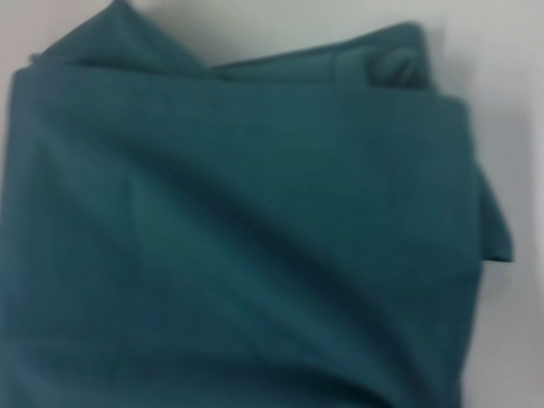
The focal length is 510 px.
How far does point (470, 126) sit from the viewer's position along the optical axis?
0.238 m

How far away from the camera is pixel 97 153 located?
26.4 cm

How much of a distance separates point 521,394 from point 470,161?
100mm

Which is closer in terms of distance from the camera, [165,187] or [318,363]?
[318,363]

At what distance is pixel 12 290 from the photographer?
0.261m

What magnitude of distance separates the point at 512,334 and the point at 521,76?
0.116 metres

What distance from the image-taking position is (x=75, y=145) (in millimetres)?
267

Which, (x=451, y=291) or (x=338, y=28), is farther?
(x=338, y=28)

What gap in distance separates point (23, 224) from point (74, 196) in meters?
0.030

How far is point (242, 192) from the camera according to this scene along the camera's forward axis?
9.67 inches

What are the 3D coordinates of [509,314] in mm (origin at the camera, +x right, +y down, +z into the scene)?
(99, 46, 221)

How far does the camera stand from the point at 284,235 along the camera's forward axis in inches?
9.24

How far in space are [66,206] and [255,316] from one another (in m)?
0.115

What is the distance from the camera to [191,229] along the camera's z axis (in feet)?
0.803

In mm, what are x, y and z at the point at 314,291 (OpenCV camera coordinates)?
(16, 37, 223)

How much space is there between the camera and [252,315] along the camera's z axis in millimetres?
230

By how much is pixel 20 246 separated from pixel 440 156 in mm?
211

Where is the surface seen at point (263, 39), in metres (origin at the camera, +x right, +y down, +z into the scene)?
(-0.008, -0.096, 0.297)

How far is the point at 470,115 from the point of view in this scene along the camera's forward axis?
0.240 m

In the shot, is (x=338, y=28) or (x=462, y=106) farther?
(x=338, y=28)

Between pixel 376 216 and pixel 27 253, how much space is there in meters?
0.175
